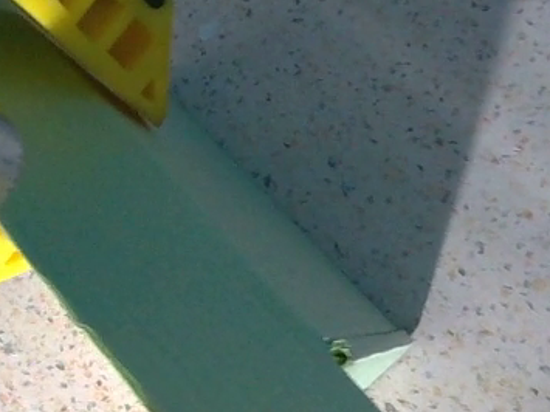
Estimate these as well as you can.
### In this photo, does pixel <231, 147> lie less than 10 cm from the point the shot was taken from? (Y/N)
N

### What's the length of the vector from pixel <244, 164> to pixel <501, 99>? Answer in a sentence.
The distance is about 10.0 cm.

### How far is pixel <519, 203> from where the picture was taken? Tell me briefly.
Close to 21.1 cm.

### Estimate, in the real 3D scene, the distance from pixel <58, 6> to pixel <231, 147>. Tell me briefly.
Around 12.7 cm.

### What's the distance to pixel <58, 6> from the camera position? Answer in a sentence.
I'd say 12.6 cm.

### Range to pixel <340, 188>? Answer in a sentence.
It's 23.2 cm away.

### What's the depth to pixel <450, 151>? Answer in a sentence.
That's 22.2 cm.

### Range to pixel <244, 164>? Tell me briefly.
Depth: 24.7 cm.

